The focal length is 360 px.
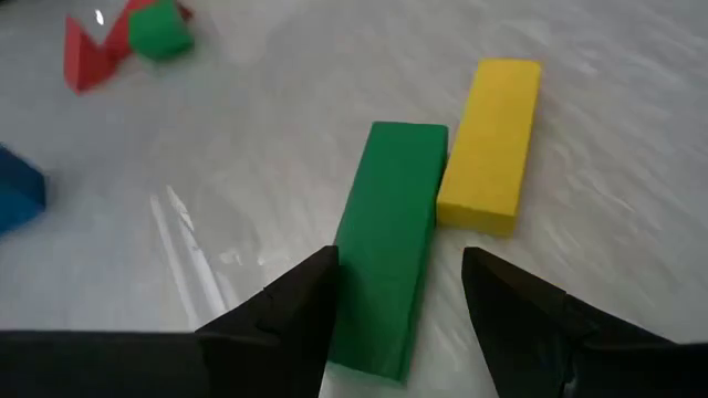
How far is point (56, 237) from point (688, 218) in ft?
0.823

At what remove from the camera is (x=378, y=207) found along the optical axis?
0.120 meters

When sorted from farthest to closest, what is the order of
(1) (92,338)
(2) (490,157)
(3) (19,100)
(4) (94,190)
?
(3) (19,100), (4) (94,190), (2) (490,157), (1) (92,338)

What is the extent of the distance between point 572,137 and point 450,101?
5.2 cm

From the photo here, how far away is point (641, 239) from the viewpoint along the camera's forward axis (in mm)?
116

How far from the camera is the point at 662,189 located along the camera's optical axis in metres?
0.123

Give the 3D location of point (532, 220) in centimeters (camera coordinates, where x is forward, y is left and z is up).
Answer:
(12.6, -6.2, -0.6)

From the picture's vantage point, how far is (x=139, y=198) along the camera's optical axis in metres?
0.165

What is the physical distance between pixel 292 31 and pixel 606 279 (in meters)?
0.204

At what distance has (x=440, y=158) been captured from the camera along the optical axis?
12.7cm

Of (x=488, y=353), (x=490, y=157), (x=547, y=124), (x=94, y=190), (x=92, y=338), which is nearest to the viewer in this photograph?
(x=92, y=338)

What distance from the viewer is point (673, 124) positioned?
137mm

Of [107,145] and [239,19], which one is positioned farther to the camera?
[239,19]

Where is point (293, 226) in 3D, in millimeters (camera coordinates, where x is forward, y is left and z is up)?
(142, 25, -9)

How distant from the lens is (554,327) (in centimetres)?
6.1

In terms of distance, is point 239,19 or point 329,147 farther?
point 239,19

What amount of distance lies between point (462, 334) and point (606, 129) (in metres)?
0.101

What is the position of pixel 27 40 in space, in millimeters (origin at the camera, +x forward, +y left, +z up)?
(278, 258, 127)

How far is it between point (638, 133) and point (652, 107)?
0.016 meters

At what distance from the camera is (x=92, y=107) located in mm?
213

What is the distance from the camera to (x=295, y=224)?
5.61 inches

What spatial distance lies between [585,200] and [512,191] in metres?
0.034

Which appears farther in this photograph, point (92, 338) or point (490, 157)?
point (490, 157)
